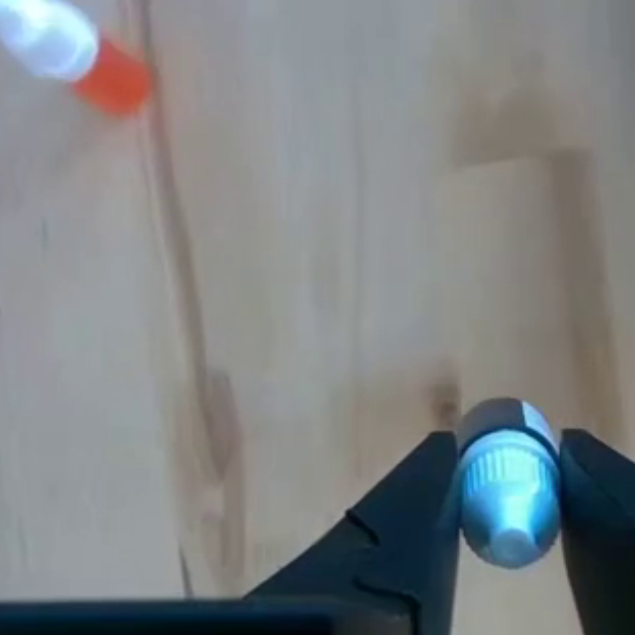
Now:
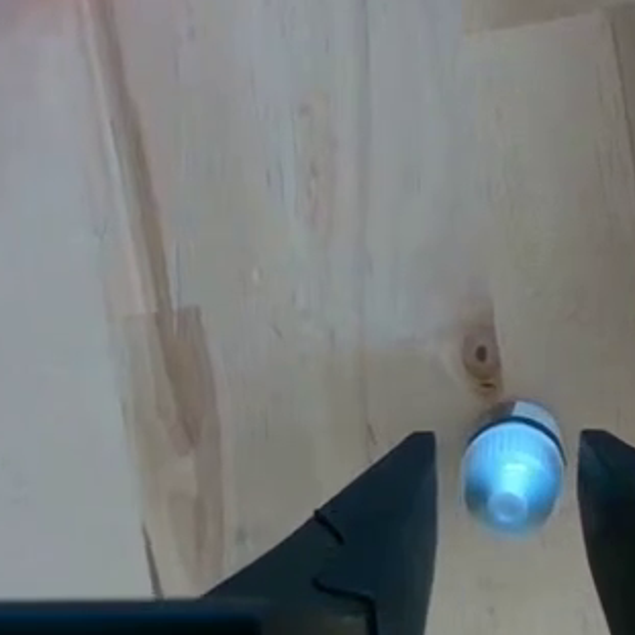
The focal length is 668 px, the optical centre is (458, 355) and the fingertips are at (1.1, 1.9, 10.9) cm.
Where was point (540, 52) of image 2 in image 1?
[496, 184]
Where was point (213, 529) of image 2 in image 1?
[236, 548]
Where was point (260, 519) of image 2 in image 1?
[275, 537]
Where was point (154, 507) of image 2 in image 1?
[188, 528]
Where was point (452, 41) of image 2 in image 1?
[433, 174]
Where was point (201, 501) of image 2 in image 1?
[226, 524]
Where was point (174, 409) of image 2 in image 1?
[207, 448]
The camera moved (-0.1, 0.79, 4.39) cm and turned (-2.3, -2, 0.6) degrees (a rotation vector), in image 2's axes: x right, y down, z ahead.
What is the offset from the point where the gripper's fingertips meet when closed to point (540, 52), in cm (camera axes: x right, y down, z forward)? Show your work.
Match in image 1: (496, 184)
Lens distortion: small
With the camera's turn undone = (496, 184) rotated by (2.3, 2, -0.6) degrees = (518, 154)
Shift in y = 154 - 52 = 102 px
Pixels from centre = 154 - 355 = -201 px
Depth = (focal length * move down - pixels from centre * move ahead) / shift = (668 * 0.79 - (-201) * 4.39) / 102 = (527.72 - (-882.39)) / 102 = 1410.11 / 102 = 13.8 cm
Right of the camera = (x - centre x) * depth / focal length = (540 - 458) * 13.8 / 668 = 1.7 cm
Down from the camera = (y - centre y) * depth / focal length = (52 - 355) * 13.8 / 668 = -6.3 cm
Offset = (right, down, depth) - fingertips = (1.7, -6.3, 13.8) - (1.1, 1.9, 10.9) = (0.6, -8.2, 2.9) cm
Between the fingers? no
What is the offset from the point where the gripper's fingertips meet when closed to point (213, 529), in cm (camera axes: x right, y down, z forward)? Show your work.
Match in image 1: (236, 548)
Lens distortion: small
With the camera's turn undone = (236, 548) rotated by (2.3, 2, -0.6) degrees = (266, 519)
Shift in x = 266 - 213 = 53 px
Pixels from centre = 266 - 458 = -192 px
Depth = (focal length * move right - pixels from centre * move ahead) / shift = (668 * (-0.1) - (-192) * 4.39) / 53 = (-66.8 - (-842.88)) / 53 = 776.08 / 53 = 14.6 cm
Right of the camera = (x - centre x) * depth / focal length = (213 - 458) * 14.6 / 668 = -5.4 cm
Down from the camera = (y - centre y) * depth / focal length = (529 - 355) * 14.6 / 668 = 3.8 cm
Offset = (right, down, depth) - fingertips = (-5.4, 3.8, 14.6) - (1.1, 1.9, 10.9) = (-6.5, 1.9, 3.7) cm
Between the fingers? no
